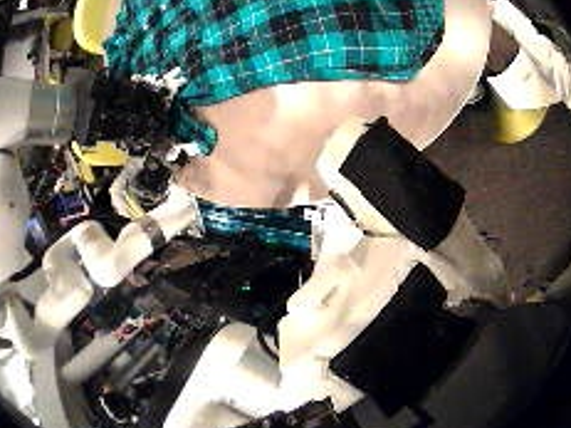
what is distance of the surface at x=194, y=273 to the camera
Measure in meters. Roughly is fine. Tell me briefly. Relative to the camera, the surface at x=194, y=273 sits at a depth of 0.46m.
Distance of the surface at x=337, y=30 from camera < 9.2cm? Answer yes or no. no
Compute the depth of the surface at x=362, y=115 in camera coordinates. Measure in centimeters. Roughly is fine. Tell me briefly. In camera coordinates, the surface at x=362, y=115 has a depth of 20cm.
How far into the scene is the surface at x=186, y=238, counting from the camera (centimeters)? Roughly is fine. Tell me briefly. Looking through the camera, the surface at x=186, y=238 is about 55cm away.
